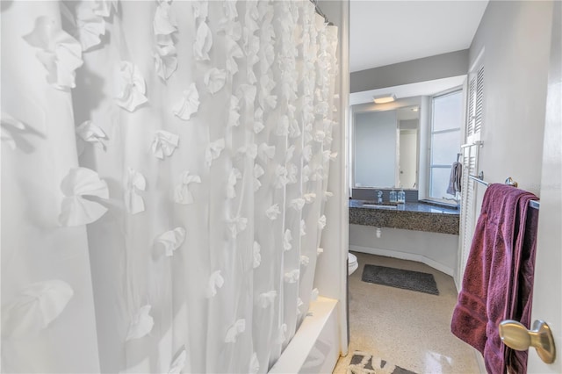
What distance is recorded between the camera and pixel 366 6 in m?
1.89

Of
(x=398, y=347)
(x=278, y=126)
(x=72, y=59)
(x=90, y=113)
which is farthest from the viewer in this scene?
(x=398, y=347)

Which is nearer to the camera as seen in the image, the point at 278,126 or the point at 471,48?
the point at 278,126

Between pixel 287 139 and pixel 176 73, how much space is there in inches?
22.0

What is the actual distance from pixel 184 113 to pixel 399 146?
340 cm

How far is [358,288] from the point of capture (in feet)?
8.66

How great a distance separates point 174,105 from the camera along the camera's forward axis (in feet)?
1.97

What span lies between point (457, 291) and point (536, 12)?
94.3 inches

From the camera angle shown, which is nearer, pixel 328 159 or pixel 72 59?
pixel 72 59

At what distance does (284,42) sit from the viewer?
1020 mm

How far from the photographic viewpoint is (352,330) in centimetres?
198

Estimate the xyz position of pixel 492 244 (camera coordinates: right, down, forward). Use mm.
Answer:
(901, 245, 1086)

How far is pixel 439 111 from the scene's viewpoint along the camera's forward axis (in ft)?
10.3

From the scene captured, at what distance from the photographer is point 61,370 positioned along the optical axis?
419mm

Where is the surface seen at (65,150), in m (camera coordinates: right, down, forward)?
(-0.34, -0.06, 0.40)

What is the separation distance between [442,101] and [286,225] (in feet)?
9.90

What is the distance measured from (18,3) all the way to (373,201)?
3679mm

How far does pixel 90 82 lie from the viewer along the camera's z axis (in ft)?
1.56

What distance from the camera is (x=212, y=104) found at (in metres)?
0.70

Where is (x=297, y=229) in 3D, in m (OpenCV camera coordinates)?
(0.08, 0.20, 1.21)

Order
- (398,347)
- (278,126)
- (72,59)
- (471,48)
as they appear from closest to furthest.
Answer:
(72,59)
(278,126)
(398,347)
(471,48)

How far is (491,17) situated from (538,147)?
4.26 feet

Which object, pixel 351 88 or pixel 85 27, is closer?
pixel 85 27
